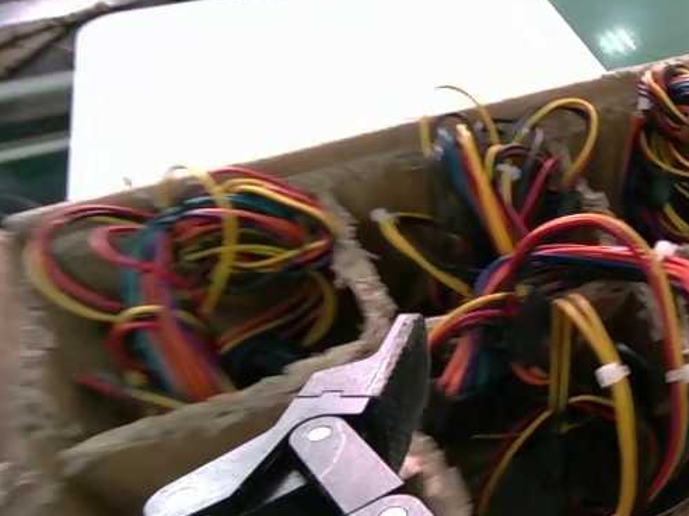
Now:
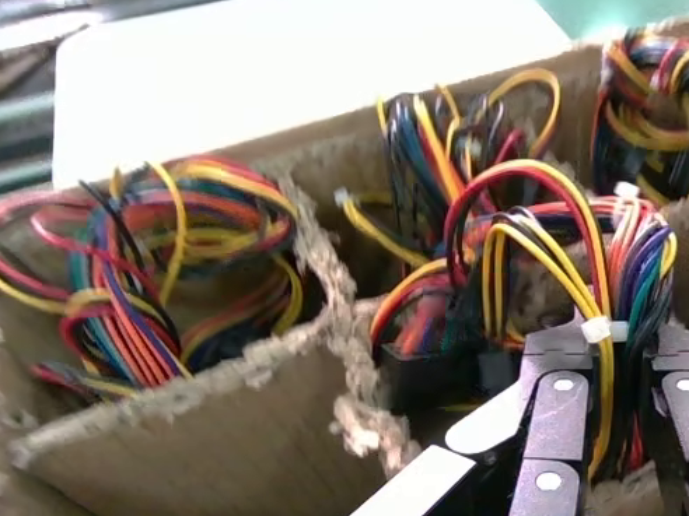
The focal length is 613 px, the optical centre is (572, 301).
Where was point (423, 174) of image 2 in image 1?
[465, 199]
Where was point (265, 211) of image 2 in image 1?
[307, 228]
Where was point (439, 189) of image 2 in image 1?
[479, 215]
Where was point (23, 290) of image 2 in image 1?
[75, 298]
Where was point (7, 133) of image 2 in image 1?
[18, 111]
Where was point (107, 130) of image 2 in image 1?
[125, 118]
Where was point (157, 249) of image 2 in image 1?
[200, 261]
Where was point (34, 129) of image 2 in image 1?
[47, 108]
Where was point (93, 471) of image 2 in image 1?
[135, 481]
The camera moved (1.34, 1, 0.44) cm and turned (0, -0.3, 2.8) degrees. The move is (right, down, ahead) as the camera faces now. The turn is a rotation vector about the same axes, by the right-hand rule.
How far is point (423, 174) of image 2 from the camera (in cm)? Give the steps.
Match in image 1: (465, 199)
Lens distortion: small
Without the rotation = (465, 199) rotated by (0, 0.3, -2.8) degrees = (463, 204)
Shift in x = 463 − 423 = 40 px
Pixels from centre = 463 − 572 = -109 px
Depth = (focal length × move right − pixels from centre × move ahead) / shift = (613 × 1.34 − (-109) × 0.44) / 40 = (821.42 − (-47.96)) / 40 = 869.38 / 40 = 21.7 cm
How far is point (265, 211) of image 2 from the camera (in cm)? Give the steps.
Match in image 1: (307, 228)
Lens distortion: small
Without the rotation = (307, 228) rotated by (0, 0.3, -2.8) degrees = (308, 241)
Shift in x = 308 − 265 = 43 px
Pixels from centre = 308 − 572 = -264 px
Depth = (focal length × move right − pixels from centre × move ahead) / shift = (613 × 1.34 − (-264) × 0.44) / 43 = (821.42 − (-116.16)) / 43 = 937.58 / 43 = 21.8 cm
